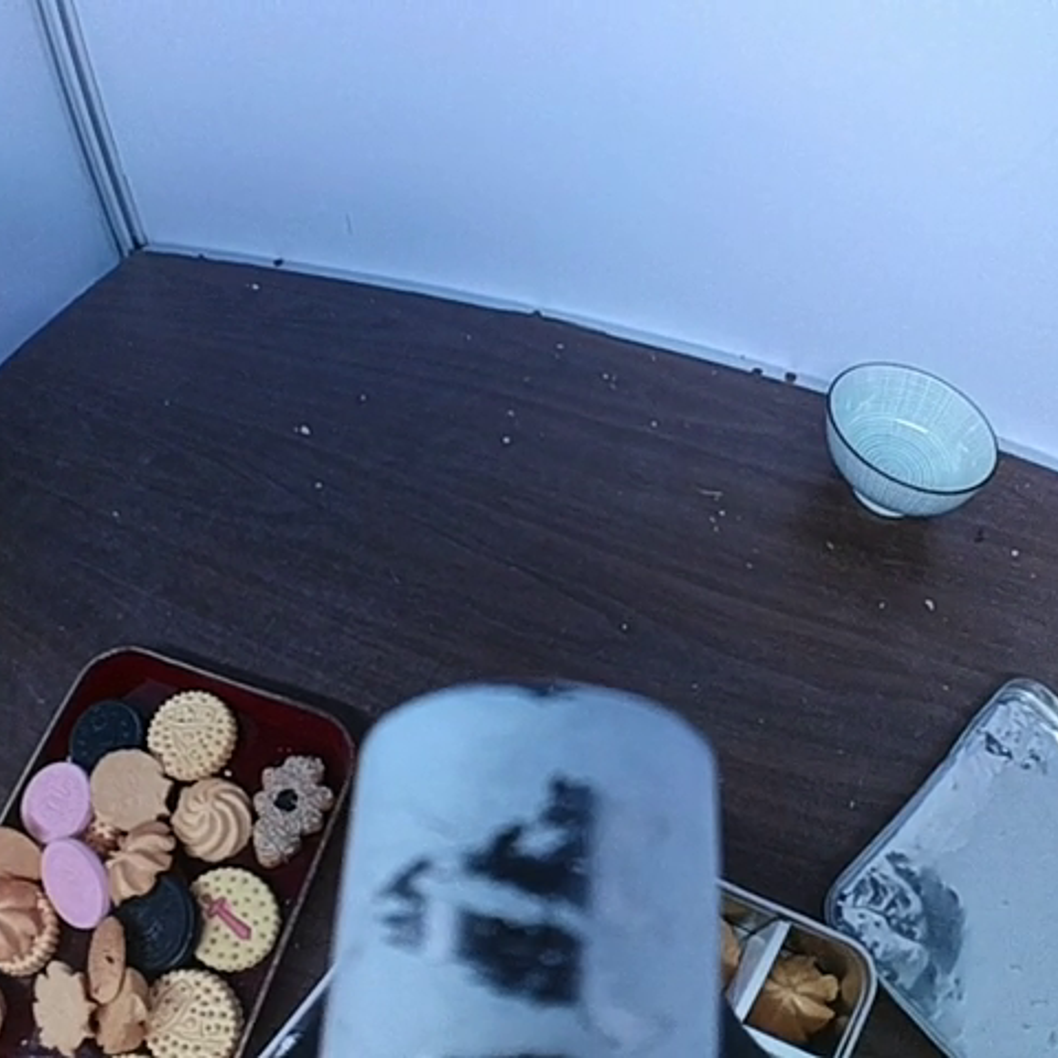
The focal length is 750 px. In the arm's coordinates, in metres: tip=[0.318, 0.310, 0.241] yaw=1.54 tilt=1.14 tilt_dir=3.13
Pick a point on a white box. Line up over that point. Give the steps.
White box: at (862, 970)
Where the gripper would land: (547, 1023)
Gap right in the image ≈ 0.123 m
Gap up in the image ≈ 0.005 m
Image right, in the arm's axes = (cos(yaw), sin(yaw)) = (cos(1.54), sin(1.54)) = (0.031, 1.000)
Image up, in the arm's axes = (-sin(yaw), cos(yaw)) = (-1.000, 0.031)
Move = gap right × image right + gap up × image up = 0.123 × (0.031, 1.000) + 0.005 × (-1.000, 0.031) = (-0.001, 0.123) m
Goal = tip + move = (0.318, 0.310) + (-0.001, 0.123) = (0.317, 0.433) m
Distance to move = √((-0.001)² + 0.123²) = 0.123 m
Lined up before the move (within 0.02 m)? 0.123 ≥ 0.02, so no
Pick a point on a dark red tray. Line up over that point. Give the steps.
Dark red tray: at (42, 761)
Where the gripper would land: (547, 1023)
Gap right in the image ≈ -0.254 m
Gap up in the image ≈ 0.103 m
Image right, in the arm's axes = (cos(yaw), sin(yaw)) = (cos(1.54), sin(1.54)) = (0.031, 1.000)
Image up, in the arm's axes = (-sin(yaw), cos(yaw)) = (-1.000, 0.031)
Move = gap right × image right + gap up × image up = -0.254 × (0.031, 1.000) + 0.103 × (-1.000, 0.031) = (-0.111, -0.251) m
Goal = tip + move = (0.318, 0.310) + (-0.111, -0.251) = (0.207, 0.059) m
Distance to move = √((-0.111)² + (-0.251)²) = 0.274 m
Lined up before the move (within 0.02 m)? 0.274 ≥ 0.02, so no
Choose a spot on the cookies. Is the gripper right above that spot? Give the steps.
Cookies: at (126, 871)
Where the gripper would land: (547, 1023)
Gap right in the image ≈ -0.183 m
Gap up in the image ≈ 0.049 m
Image right, in the arm's axes = (cos(yaw), sin(yaw)) = (cos(1.54), sin(1.54)) = (0.031, 1.000)
Image up, in the arm's axes = (-sin(yaw), cos(yaw)) = (-1.000, 0.031)
Move = gap right × image right + gap up × image up = -0.183 × (0.031, 1.000) + 0.049 × (-1.000, 0.031) = (-0.055, -0.181) m
Goal = tip + move = (0.318, 0.310) + (-0.055, -0.181) = (0.263, 0.129) m
Distance to move = √((-0.055)² + (-0.181)²) = 0.189 m
Lined up (within 0.02 m)? 0.189 ≥ 0.02, so no
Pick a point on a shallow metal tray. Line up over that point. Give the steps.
Shallow metal tray: at (1019, 882)
Where the gripper would land: (547, 1023)
Gap right in the image ≈ 0.233 m
Gap up in the image ≈ 0.033 m
Image right, in the arm's axes = (cos(yaw), sin(yaw)) = (cos(1.54), sin(1.54)) = (0.031, 1.000)
Image up, in the arm's axes = (-sin(yaw), cos(yaw)) = (-1.000, 0.031)
Move = gap right × image right + gap up × image up = 0.233 × (0.031, 1.000) + 0.033 × (-1.000, 0.031) = (-0.026, 0.234) m
Goal = tip + move = (0.318, 0.310) + (-0.026, 0.234) = (0.292, 0.544) m
Distance to move = √((-0.026)² + 0.234²) = 0.235 m
Lined up before the move (within 0.02 m)? 0.235 ≥ 0.02, so no
